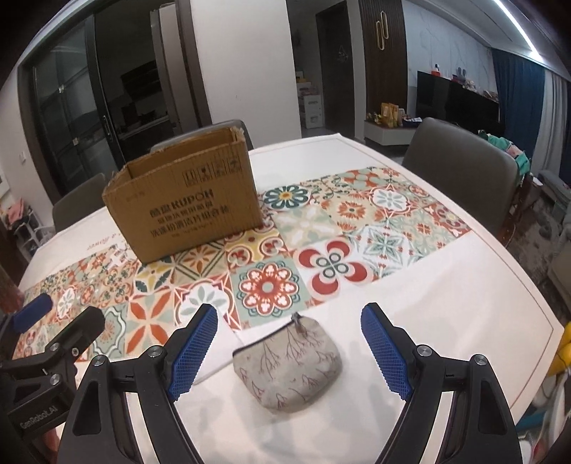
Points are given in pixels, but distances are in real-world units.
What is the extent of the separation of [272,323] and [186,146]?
0.353 metres

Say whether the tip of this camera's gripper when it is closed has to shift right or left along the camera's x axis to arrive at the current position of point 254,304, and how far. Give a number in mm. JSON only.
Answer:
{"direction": "left", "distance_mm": 43}

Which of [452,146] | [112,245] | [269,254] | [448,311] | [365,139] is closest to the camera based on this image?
[448,311]

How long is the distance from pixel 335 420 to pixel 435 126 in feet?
2.377

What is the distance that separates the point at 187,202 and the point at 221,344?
0.659ft

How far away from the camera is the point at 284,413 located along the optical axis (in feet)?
0.551

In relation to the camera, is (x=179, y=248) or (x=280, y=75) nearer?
(x=179, y=248)

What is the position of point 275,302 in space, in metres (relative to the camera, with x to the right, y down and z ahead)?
(-0.017, 0.069, 0.264)

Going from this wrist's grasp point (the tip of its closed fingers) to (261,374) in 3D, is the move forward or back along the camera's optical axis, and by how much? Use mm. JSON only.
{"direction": "forward", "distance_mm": 55}

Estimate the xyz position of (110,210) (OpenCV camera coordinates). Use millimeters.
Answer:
(-268, -53, 246)

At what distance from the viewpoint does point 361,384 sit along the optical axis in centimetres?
18.1

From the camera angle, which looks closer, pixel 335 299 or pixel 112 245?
pixel 335 299

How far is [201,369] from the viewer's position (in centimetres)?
20.2

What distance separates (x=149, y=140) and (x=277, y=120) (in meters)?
2.521

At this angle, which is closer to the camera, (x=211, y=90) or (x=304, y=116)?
(x=211, y=90)

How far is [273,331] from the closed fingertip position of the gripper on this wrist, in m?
0.116

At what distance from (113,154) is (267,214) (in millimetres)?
1572

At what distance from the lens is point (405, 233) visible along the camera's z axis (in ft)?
1.066

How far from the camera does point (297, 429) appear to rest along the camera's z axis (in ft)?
0.506

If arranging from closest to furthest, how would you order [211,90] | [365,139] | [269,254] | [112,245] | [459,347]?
[459,347]
[269,254]
[112,245]
[211,90]
[365,139]

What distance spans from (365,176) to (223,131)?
32.1 centimetres

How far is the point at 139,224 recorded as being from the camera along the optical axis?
0.281 metres

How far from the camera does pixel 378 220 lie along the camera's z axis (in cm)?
35.3

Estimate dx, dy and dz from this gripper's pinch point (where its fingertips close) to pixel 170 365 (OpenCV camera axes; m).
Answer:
(-0.045, 0.008, -0.065)

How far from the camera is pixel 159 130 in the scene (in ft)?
8.379

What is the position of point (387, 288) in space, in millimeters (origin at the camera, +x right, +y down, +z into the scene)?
(125, 55, 258)

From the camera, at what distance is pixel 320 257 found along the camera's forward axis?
30.9 centimetres
